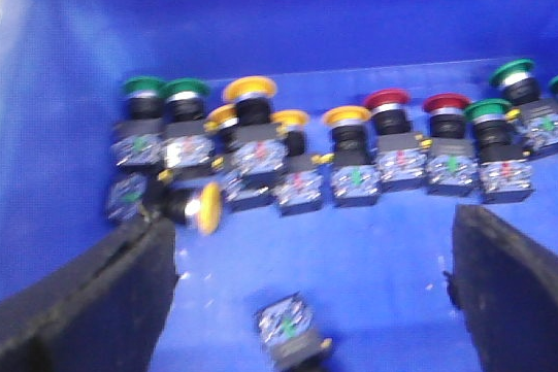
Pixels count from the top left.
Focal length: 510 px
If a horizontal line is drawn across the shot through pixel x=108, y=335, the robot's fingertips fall above it.
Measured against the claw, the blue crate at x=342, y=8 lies right.
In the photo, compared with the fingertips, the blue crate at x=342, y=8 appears higher.
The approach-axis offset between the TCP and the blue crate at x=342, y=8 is 0.29 m.
